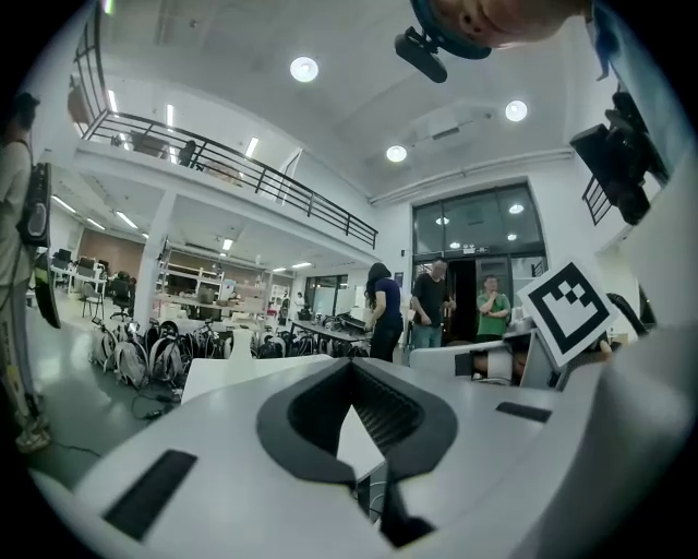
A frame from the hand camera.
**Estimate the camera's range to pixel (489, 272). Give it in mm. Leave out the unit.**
3225

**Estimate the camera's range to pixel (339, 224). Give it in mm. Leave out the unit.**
4411

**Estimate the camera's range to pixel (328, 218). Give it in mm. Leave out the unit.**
4150

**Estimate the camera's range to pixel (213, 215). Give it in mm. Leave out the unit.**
2588

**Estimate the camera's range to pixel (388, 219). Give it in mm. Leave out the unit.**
5108

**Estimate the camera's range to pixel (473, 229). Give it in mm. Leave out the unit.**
3633

